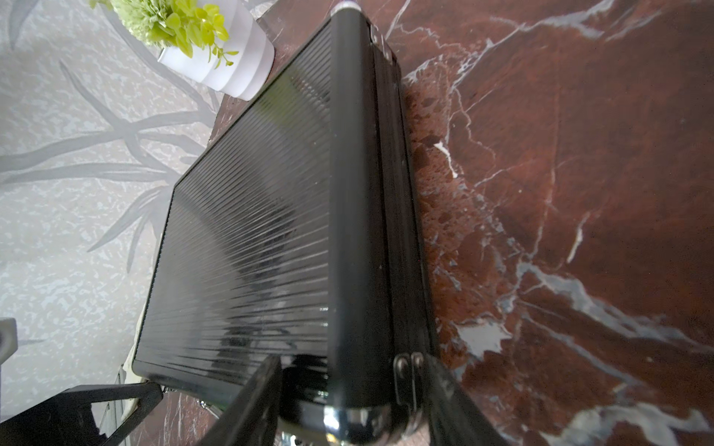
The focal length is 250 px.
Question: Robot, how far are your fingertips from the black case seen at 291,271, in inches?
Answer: 1.8 in.

